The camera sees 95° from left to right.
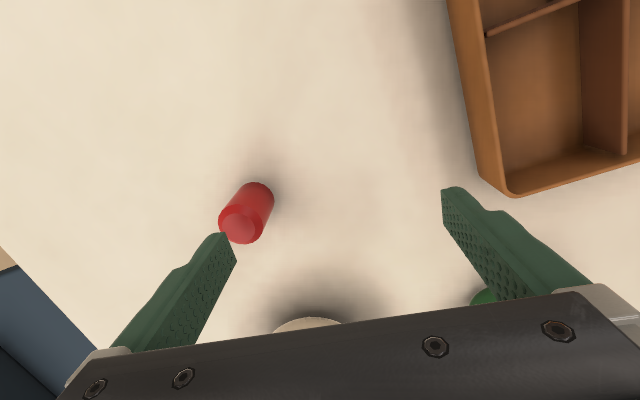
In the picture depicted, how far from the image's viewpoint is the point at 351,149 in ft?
0.640

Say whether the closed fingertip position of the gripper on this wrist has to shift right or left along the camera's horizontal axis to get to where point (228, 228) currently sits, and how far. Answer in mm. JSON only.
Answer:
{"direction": "left", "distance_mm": 61}

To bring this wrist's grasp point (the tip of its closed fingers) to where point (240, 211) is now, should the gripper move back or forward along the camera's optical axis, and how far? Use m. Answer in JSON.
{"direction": "forward", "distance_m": 0.019}

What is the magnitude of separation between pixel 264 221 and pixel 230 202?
0.93 inches

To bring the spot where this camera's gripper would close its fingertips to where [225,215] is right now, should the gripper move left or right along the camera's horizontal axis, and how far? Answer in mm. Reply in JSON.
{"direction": "left", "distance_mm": 62}

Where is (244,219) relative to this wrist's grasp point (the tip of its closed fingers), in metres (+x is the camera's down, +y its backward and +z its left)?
(-0.003, -0.020, 0.050)

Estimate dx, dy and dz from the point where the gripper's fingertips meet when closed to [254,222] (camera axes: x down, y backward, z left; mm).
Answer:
(-1, -21, 45)

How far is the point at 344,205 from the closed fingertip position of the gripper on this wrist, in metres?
0.062

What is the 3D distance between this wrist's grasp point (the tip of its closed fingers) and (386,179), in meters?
0.071

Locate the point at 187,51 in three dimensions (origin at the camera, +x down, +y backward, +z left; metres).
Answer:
(-0.089, -0.175, 0.079)

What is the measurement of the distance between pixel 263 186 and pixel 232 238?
45 mm

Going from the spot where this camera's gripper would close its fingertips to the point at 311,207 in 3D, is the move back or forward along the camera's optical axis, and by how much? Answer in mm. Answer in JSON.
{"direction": "forward", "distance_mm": 62}

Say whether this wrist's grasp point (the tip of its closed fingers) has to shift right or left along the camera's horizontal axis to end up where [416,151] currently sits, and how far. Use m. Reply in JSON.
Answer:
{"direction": "right", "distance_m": 0.058}

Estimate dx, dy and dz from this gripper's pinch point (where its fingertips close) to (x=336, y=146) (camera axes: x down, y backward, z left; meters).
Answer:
(-0.050, -0.043, -0.005)

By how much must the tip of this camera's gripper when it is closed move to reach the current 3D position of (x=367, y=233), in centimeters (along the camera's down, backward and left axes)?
(1.1, -6.8, -3.0)

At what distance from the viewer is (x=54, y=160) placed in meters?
0.207

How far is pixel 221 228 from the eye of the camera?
17.6 centimetres

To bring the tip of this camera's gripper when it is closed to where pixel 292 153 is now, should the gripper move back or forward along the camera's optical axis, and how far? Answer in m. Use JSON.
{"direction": "forward", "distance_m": 0.046}

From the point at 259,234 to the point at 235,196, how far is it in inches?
1.17

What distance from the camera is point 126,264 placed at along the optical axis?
0.792 feet
